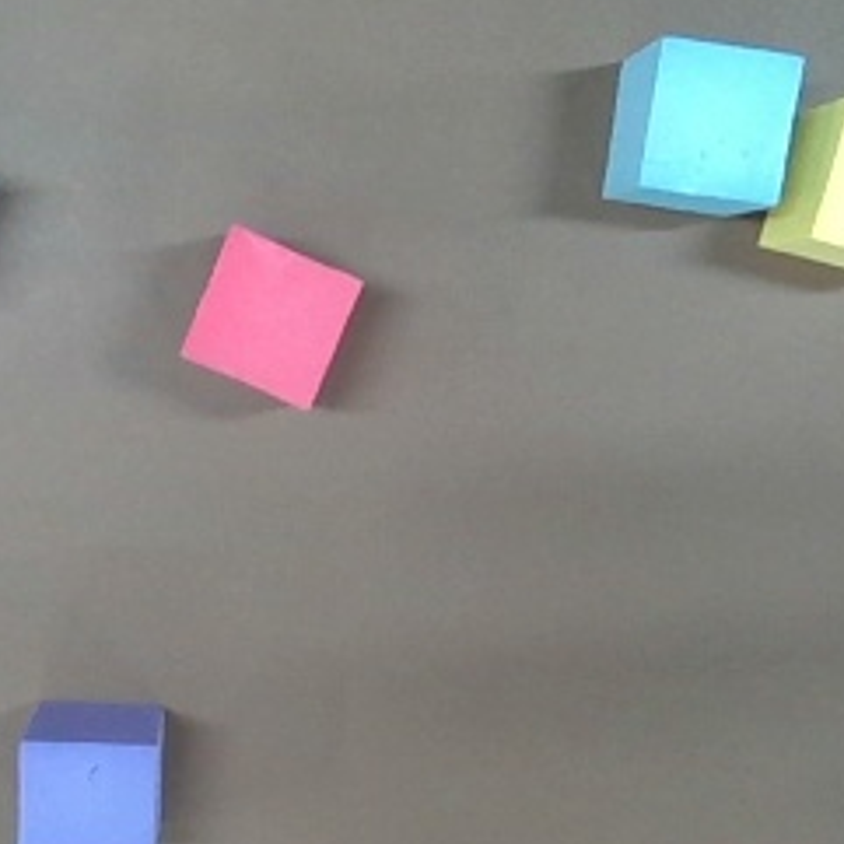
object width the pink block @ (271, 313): 6 centimeters
